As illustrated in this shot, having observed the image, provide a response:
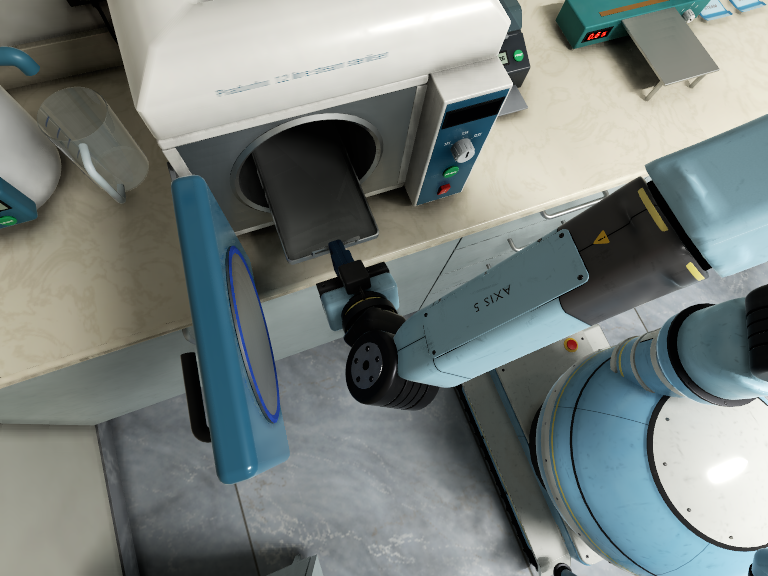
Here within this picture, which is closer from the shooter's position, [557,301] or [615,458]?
[557,301]

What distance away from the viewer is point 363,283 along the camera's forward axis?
21.14 inches

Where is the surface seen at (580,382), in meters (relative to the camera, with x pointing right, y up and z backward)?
(0.460, -0.221, -1.025)

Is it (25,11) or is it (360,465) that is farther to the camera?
(360,465)

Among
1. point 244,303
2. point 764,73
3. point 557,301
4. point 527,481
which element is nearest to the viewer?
point 557,301

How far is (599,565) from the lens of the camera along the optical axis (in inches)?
56.30

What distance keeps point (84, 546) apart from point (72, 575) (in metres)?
0.084

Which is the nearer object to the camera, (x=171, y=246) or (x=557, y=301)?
(x=557, y=301)

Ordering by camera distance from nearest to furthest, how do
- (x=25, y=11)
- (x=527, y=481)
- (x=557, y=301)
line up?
(x=557, y=301), (x=25, y=11), (x=527, y=481)

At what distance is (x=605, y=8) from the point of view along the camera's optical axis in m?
0.940

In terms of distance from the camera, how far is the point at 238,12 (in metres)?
0.455

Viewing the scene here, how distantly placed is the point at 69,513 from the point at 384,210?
1123mm

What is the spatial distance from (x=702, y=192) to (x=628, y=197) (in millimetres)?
44

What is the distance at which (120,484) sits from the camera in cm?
138.3

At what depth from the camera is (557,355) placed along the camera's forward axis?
142.2 cm

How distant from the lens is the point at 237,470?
1.317 ft

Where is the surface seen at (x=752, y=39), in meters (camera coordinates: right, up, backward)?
(0.870, 0.587, -1.034)

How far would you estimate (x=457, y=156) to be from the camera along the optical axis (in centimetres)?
64.2

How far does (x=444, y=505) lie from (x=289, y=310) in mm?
905

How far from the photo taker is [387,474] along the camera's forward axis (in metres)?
1.464

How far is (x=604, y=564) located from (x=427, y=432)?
704 mm

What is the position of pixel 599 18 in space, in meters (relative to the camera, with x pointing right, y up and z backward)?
(0.457, 0.572, -0.929)

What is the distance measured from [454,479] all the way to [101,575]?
41.04 inches
